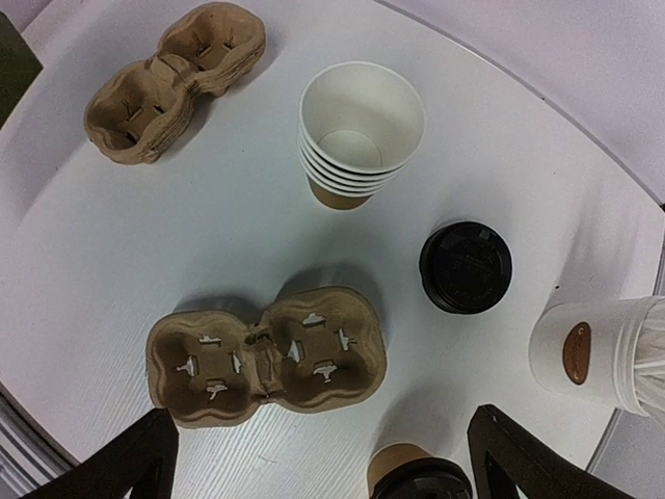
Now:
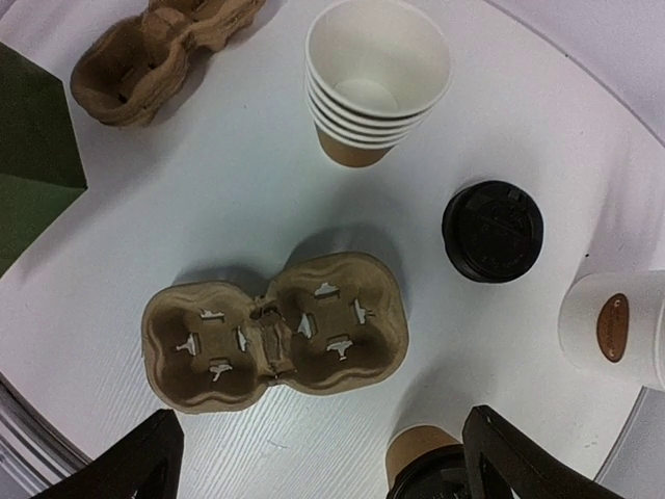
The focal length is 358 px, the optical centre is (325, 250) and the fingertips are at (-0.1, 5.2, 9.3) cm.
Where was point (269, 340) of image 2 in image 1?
[262, 363]
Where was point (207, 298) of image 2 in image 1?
[206, 325]
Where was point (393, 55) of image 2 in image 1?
[377, 113]
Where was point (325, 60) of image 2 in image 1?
[317, 118]
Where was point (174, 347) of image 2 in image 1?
[174, 368]
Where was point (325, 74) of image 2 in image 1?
[317, 129]
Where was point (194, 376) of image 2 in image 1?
[193, 395]
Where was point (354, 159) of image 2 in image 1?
[340, 204]
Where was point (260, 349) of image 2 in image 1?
[253, 371]
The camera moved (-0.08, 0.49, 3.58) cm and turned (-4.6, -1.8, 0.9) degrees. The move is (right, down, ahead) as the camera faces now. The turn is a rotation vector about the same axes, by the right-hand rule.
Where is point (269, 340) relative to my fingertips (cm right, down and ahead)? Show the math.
Match in image 1: (262, 363)
Lens distortion: small
Corrected for the turn = (262, 363) rotated by (4.6, 1.8, -0.9) degrees = (276, 332)
Disparity in y = 332 - 340 = -8 px, too small to triangulate
Estimated depth: about 26.4 cm
Right of the camera: about -4.2 cm
Down from the camera: about 6.8 cm
From the fingertips = (right, down, depth) - fingertips = (-4.2, 6.8, 26.4) - (-0.1, 5.2, 9.3) = (-4.1, 1.6, 17.1) cm
Between the fingers? no
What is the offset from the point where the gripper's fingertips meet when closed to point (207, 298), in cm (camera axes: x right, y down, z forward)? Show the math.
Match in image 1: (206, 325)
Lens distortion: too large to triangulate
Estimated depth: about 26.9 cm
Right of the camera: about -9.3 cm
Down from the camera: about 3.8 cm
From the fingertips = (right, down, depth) - fingertips = (-9.3, 3.8, 26.9) - (-0.1, 5.2, 9.3) = (-9.2, -1.4, 17.6) cm
Between the fingers? no
